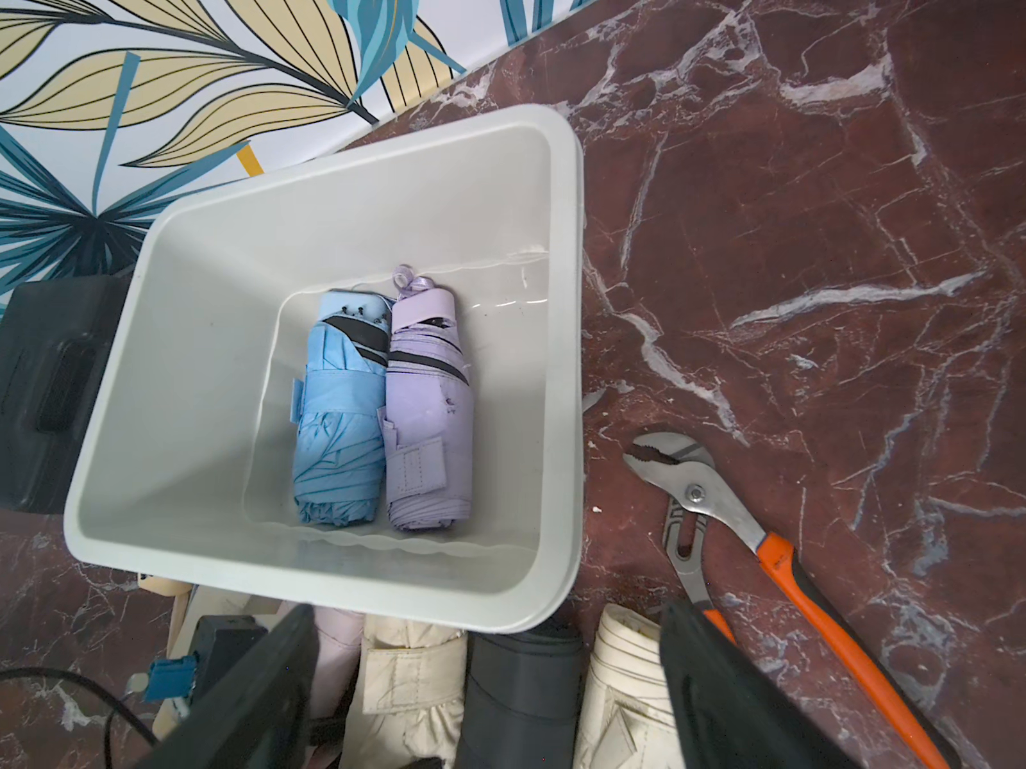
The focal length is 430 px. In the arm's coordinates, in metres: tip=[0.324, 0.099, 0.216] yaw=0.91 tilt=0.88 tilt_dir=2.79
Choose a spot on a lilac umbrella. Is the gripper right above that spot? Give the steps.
Lilac umbrella: pixel (429, 413)
Going straight down, the gripper lands at: (551, 600)
Offset right in the image ≈ -0.102 m
Offset up in the image ≈ 0.097 m
Image right, in the arm's axes = (cos(yaw), sin(yaw)) = (cos(0.91), sin(0.91)) = (0.614, 0.790)
Image up, in the arm's axes = (-sin(yaw), cos(yaw)) = (-0.790, 0.614)
Move = offset right × image right + offset up × image up = -0.102 × (0.614, 0.790) + 0.097 × (-0.790, 0.614) = (-0.139, -0.021) m
Goal = tip + move = (0.324, 0.099) + (-0.139, -0.021) = (0.185, 0.078) m
Distance to move = √((-0.139)² + (-0.021)²) = 0.141 m
Lined up (within 0.02 m)? 0.141 ≥ 0.02, so no
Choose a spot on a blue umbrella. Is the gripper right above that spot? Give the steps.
Blue umbrella: pixel (340, 413)
Going straight down, the gripper lands at: (551, 600)
Offset right in the image ≈ -0.172 m
Offset up in the image ≈ 0.103 m
Image right, in the arm's axes = (cos(yaw), sin(yaw)) = (cos(0.91), sin(0.91)) = (0.614, 0.790)
Image up, in the arm's axes = (-sin(yaw), cos(yaw)) = (-0.790, 0.614)
Move = offset right × image right + offset up × image up = -0.172 × (0.614, 0.790) + 0.103 × (-0.790, 0.614) = (-0.187, -0.073) m
Goal = tip + move = (0.324, 0.099) + (-0.187, -0.073) = (0.137, 0.026) m
Distance to move = √((-0.187)² + (-0.073)²) = 0.201 m
Lined up (within 0.02 m)? 0.201 ≥ 0.02, so no
